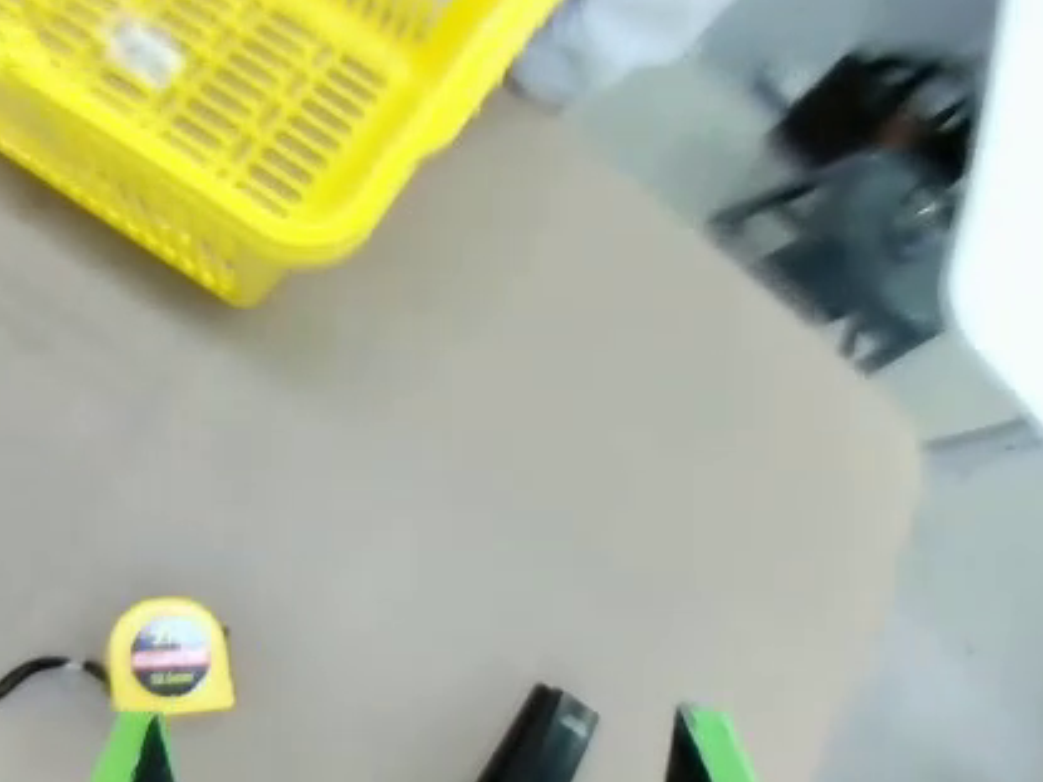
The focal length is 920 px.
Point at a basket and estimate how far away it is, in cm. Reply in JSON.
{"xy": [219, 28], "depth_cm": 49.6}
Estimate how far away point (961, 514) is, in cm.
181.4
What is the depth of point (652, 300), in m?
0.555
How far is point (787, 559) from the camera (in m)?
0.557
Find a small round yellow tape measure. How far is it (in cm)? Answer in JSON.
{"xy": [169, 644], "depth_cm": 42.8}
